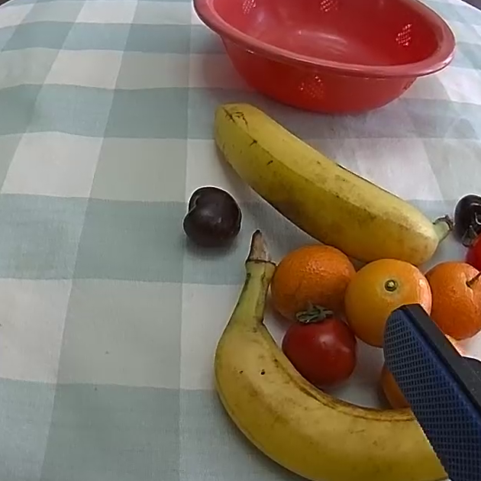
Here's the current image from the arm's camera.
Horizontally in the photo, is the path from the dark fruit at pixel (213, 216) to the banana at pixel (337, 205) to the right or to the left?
right
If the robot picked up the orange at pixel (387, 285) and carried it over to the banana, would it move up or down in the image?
up
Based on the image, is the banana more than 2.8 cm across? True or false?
true
